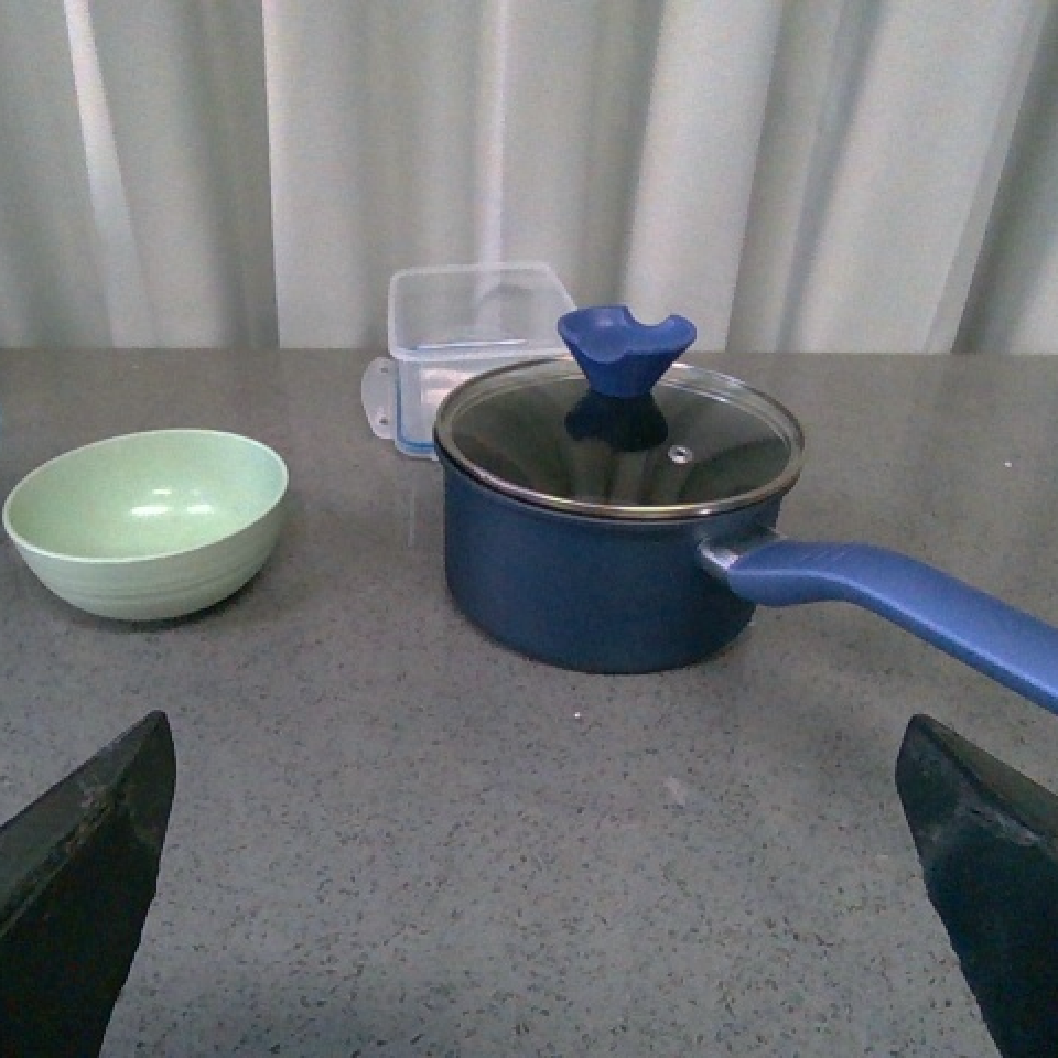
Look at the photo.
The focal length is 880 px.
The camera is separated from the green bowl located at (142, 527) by 48.5 centimeters.
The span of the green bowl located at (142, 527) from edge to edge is 12.7 centimeters.
